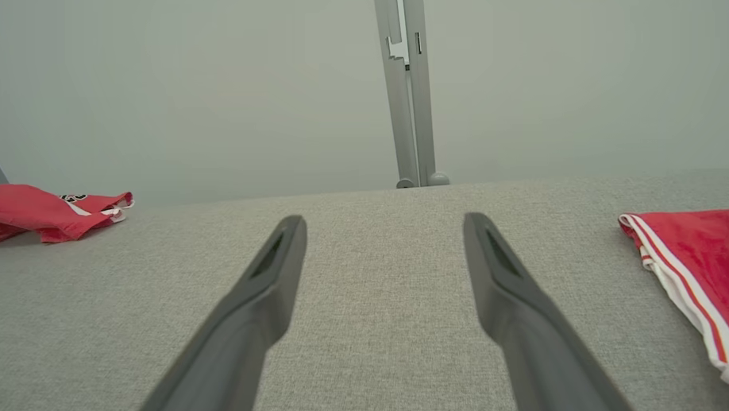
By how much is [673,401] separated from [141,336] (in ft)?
1.153

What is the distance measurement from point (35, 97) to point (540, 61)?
100.7 cm

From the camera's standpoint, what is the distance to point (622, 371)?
22.1 cm

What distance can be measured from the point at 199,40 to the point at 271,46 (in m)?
0.135

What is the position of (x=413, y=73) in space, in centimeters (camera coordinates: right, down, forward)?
(8.6, -23.1, 67.9)

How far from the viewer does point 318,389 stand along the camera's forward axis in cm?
24.3

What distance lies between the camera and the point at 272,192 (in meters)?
0.837

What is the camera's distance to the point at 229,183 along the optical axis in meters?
0.846

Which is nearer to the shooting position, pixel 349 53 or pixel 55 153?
pixel 349 53

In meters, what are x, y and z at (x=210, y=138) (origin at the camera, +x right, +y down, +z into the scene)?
(-0.314, -0.136, 0.799)

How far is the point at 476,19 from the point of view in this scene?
0.620 m

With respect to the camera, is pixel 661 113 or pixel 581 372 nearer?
pixel 581 372

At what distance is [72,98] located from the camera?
31.55 inches

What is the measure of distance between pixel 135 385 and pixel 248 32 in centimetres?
59.8

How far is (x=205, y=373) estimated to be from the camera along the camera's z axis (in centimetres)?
6.5

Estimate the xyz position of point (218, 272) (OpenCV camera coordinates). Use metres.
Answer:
(-0.133, 0.061, 0.362)

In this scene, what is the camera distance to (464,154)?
736 millimetres

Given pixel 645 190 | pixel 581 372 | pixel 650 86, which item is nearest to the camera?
pixel 581 372

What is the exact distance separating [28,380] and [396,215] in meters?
0.330

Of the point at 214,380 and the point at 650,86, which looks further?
the point at 650,86

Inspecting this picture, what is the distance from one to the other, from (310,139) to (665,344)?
643mm

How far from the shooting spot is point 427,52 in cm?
65.7

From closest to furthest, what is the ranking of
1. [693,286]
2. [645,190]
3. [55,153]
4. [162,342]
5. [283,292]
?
[283,292] < [693,286] < [162,342] < [645,190] < [55,153]
